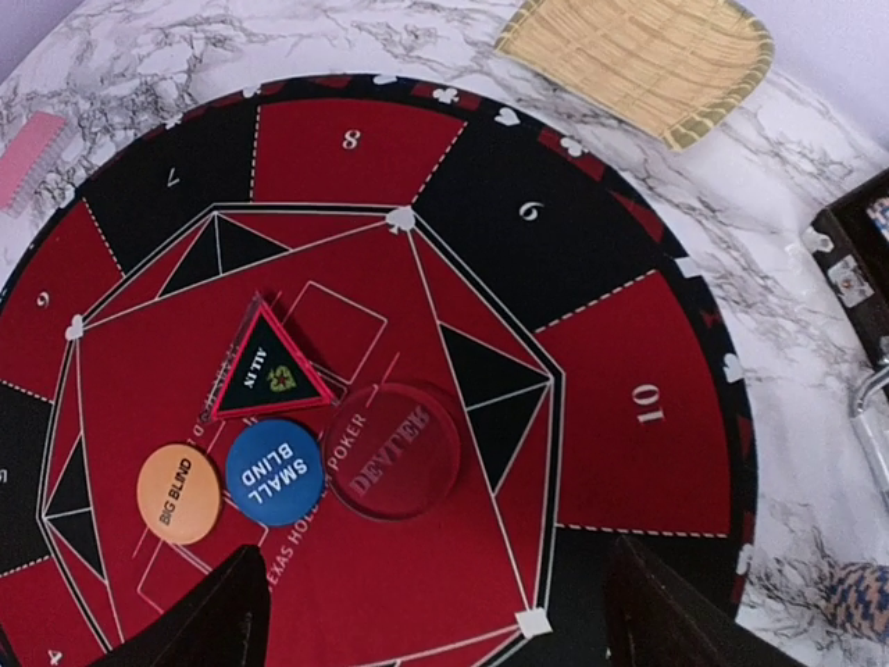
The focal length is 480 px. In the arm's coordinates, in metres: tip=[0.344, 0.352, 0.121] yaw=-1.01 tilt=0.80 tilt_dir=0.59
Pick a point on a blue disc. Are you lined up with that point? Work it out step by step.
Blue disc: pixel (272, 466)
Going straight down, the gripper lands at: (443, 535)
Error right in the picture ≈ -0.076 m
Error up in the picture ≈ 0.029 m
Picture right, in the arm's axes = (cos(yaw), sin(yaw)) = (cos(-1.01), sin(-1.01)) = (0.532, -0.847)
Picture up, in the arm's axes = (-sin(yaw), cos(yaw)) = (0.847, 0.532)
Move = error right × picture right + error up × picture up = -0.076 × (0.532, -0.847) + 0.029 × (0.847, 0.532) = (-0.016, 0.080) m
Goal = tip + move = (0.344, 0.352) + (-0.016, 0.080) = (0.328, 0.432) m
Length of the move = √((-0.016)² + 0.080²) = 0.082 m
Lined up (within 0.02 m)? 0.082 ≥ 0.02, so no
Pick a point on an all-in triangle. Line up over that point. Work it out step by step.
All-in triangle: pixel (272, 378)
Going straight down, the gripper lands at: (443, 535)
Error right in the picture ≈ -0.078 m
Error up in the picture ≈ 0.070 m
Picture right, in the arm's axes = (cos(yaw), sin(yaw)) = (cos(-1.01), sin(-1.01)) = (0.532, -0.847)
Picture up, in the arm's axes = (-sin(yaw), cos(yaw)) = (0.847, 0.532)
Move = error right × picture right + error up × picture up = -0.078 × (0.532, -0.847) + 0.070 × (0.847, 0.532) = (0.018, 0.103) m
Goal = tip + move = (0.344, 0.352) + (0.018, 0.103) = (0.362, 0.455) m
Length of the move = √(0.018² + 0.103²) = 0.105 m
Lined up to begin with (within 0.02 m)? 0.105 ≥ 0.02, so no
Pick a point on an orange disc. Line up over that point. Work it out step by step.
Orange disc: pixel (177, 489)
Going straight down, the gripper lands at: (443, 535)
Error right in the picture ≈ -0.127 m
Error up in the picture ≈ 0.015 m
Picture right, in the arm's axes = (cos(yaw), sin(yaw)) = (cos(-1.01), sin(-1.01)) = (0.532, -0.847)
Picture up, in the arm's axes = (-sin(yaw), cos(yaw)) = (0.847, 0.532)
Move = error right × picture right + error up × picture up = -0.127 × (0.532, -0.847) + 0.015 × (0.847, 0.532) = (-0.055, 0.116) m
Goal = tip + move = (0.344, 0.352) + (-0.055, 0.116) = (0.289, 0.468) m
Length of the move = √((-0.055)² + 0.116²) = 0.128 m
Lined up to begin with (within 0.02 m)? 0.128 ≥ 0.02, so no
